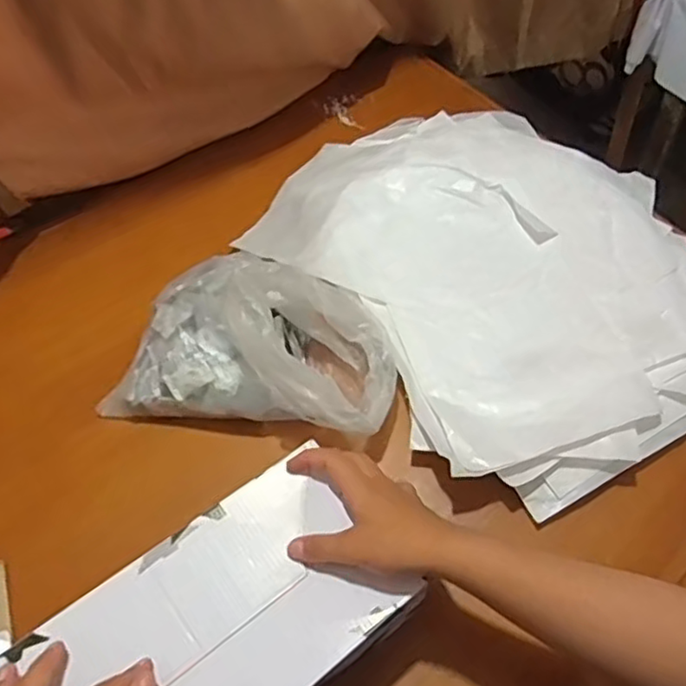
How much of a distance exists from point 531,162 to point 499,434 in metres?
0.370

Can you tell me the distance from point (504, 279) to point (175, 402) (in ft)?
1.188

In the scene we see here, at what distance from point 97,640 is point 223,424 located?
0.238 meters

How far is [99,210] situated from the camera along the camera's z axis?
85.2cm

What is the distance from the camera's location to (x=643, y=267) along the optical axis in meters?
0.709

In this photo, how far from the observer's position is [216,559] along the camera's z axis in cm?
51.2

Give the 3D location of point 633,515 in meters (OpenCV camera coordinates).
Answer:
(0.277, 0.165, 0.598)

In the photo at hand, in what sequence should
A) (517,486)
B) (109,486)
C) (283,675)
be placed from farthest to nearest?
(109,486) > (517,486) > (283,675)

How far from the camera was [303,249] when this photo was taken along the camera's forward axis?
75.5cm

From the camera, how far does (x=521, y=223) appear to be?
29.58 inches

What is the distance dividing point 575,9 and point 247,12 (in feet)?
2.065

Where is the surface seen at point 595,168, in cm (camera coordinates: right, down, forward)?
(32.3, -22.3, 79.8)

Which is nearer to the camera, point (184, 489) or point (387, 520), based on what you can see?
point (387, 520)

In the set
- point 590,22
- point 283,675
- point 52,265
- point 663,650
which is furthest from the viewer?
point 590,22

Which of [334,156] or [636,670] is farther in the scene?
[334,156]

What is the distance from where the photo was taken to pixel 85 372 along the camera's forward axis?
2.390 ft

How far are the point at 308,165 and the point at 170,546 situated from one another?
51.0cm

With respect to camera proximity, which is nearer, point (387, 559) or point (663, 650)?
point (663, 650)

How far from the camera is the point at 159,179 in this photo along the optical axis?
2.877 ft

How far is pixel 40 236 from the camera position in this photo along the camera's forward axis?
839 millimetres

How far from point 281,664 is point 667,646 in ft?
0.843

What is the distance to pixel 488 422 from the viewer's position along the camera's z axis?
0.613 m

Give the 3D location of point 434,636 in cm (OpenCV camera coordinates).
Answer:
(8.1, 25.1, 56.9)
